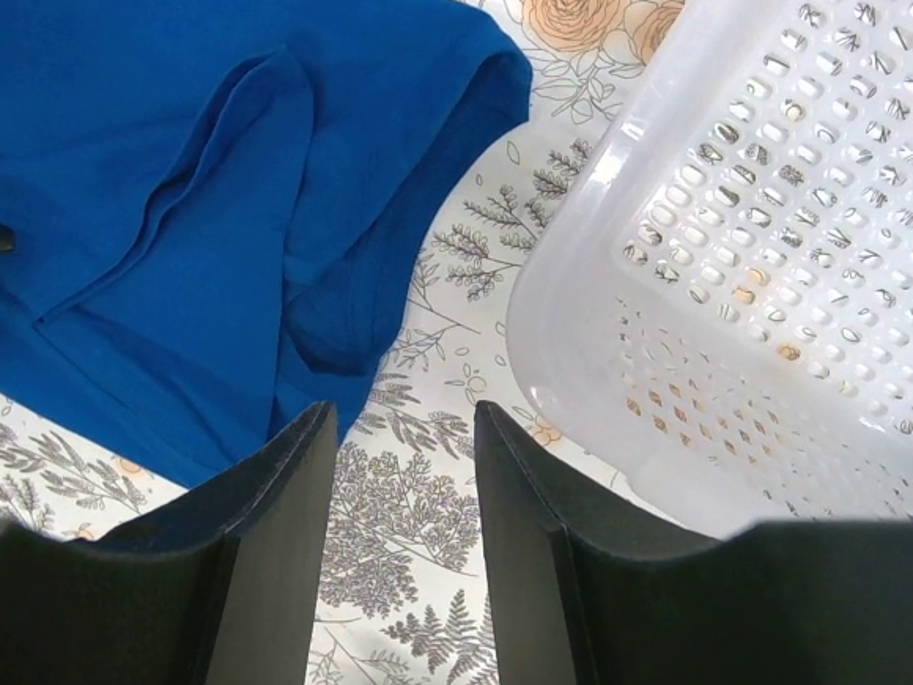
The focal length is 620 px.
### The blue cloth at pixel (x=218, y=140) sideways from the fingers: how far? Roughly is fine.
Left 7cm

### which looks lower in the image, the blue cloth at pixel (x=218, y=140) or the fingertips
The fingertips

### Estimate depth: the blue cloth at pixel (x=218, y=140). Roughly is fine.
24cm

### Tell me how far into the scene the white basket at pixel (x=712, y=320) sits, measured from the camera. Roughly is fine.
26cm

